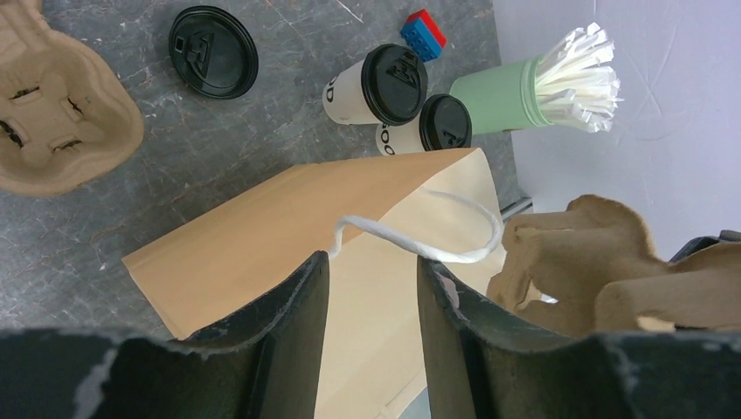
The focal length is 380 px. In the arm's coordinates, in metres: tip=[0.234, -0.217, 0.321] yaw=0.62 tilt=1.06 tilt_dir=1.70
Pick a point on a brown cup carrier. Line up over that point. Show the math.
Brown cup carrier: at (70, 115)
Where the gripper would land: (202, 231)
Gap right in the image ≈ -0.088 m
Gap up in the image ≈ 0.096 m
Image right, in the arm's axes = (cos(yaw), sin(yaw)) = (cos(0.62), sin(0.62)) = (0.814, 0.581)
Image up, in the arm's axes = (-sin(yaw), cos(yaw)) = (-0.581, 0.814)
Move = gap right * image right + gap up * image up = -0.088 * (0.814, 0.581) + 0.096 * (-0.581, 0.814) = (-0.127, 0.027) m
Goal = tip + move = (0.234, -0.217) + (-0.127, 0.027) = (0.107, -0.190) m
Distance to move = sqrt((-0.127)^2 + 0.027^2) = 0.130 m
Lined up to begin with (within 0.02 m)? 0.130 >= 0.02, so no
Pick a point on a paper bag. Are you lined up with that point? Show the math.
Paper bag: at (227, 257)
Where the gripper would land: (202, 231)
Gap right in the image ≈ -0.007 m, ignoring height (the point only appears right of the landing spot because of the viewpoint)
Gap up in the image ≈ -0.013 m
Image right, in the arm's axes = (cos(yaw), sin(yaw)) = (cos(0.62), sin(0.62)) = (0.814, 0.581)
Image up, in the arm's axes = (-sin(yaw), cos(yaw)) = (-0.581, 0.814)
Move = gap right * image right + gap up * image up = -0.007 * (0.814, 0.581) + (-0.013) * (-0.581, 0.814) = (0.002, -0.015) m
Goal = tip + move = (0.234, -0.217) + (0.002, -0.015) = (0.236, -0.232) m
Distance to move = sqrt(0.002^2 + (-0.015)^2) = 0.015 m
Lined up (within 0.02 m)? 0.015 < 0.02, so yes
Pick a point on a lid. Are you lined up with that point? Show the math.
Lid: at (211, 45)
Where the gripper would land: (202, 231)
Gap right in the image ≈ 0.028 m
Gap up in the image ≈ 0.190 m
Image right, in the arm's axes = (cos(yaw), sin(yaw)) = (cos(0.62), sin(0.62)) = (0.814, 0.581)
Image up, in the arm's axes = (-sin(yaw), cos(yaw)) = (-0.581, 0.814)
Move = gap right * image right + gap up * image up = 0.028 * (0.814, 0.581) + 0.190 * (-0.581, 0.814) = (-0.088, 0.171) m
Goal = tip + move = (0.234, -0.217) + (-0.088, 0.171) = (0.146, -0.046) m
Distance to move = sqrt((-0.088)^2 + 0.171^2) = 0.192 m
Lined up (within 0.02 m)? 0.192 >= 0.02, so no
